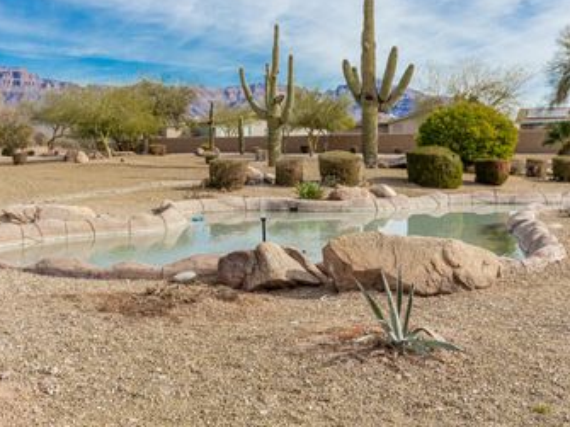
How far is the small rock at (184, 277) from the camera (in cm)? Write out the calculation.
Endpoints: (171, 277), (198, 277)
Actual size ~ 27.9 cm
Apparent size = 198 - 171 = 27 px
Focal length ~ 620 px
Depth = focal length * actual size / apparent size = 620 * 27.9 / 27 = 640.7 cm
